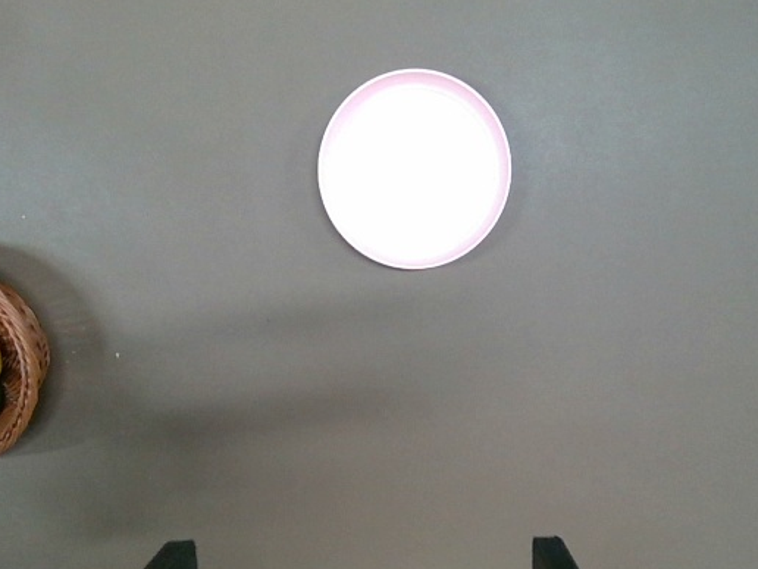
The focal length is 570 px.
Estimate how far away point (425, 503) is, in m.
0.685
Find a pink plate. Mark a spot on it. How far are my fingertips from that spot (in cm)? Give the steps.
Where the fingertips would meet: at (365, 547), depth ≈ 16.4 cm
Pink plate: at (414, 160), depth ≈ 58.7 cm
Forward = object depth - fingertip depth = 58.7 - 16.4 = 42.3 cm
Right of the fingertips ≈ 2.3 cm
Down from the fingertips ≈ -24.5 cm
Total distance = sqrt(forward^2 + right^2 + down^2) = sqrt(42.3^2 + 2.3^2 + (-24.5)^2) = 48.9 cm
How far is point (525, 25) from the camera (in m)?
0.562
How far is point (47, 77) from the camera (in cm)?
58.4
